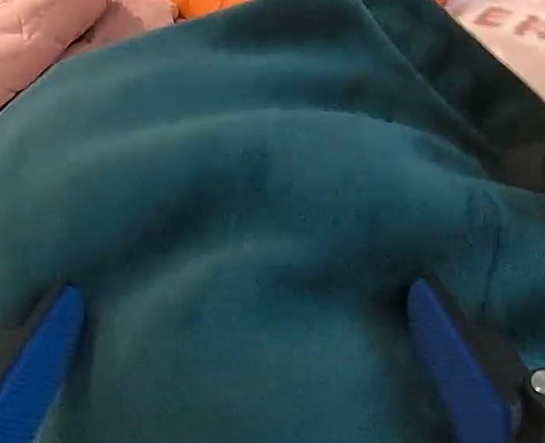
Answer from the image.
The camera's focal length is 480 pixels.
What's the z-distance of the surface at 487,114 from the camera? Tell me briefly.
Around 17.1cm.

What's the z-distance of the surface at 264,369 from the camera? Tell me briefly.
Around 10.4cm.

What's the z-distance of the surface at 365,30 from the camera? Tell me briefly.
Around 16.8cm.

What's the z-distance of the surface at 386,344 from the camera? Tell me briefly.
Around 11.0cm.

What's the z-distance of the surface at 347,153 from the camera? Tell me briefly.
Around 12.7cm.

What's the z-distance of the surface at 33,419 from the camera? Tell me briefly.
Around 8.2cm.

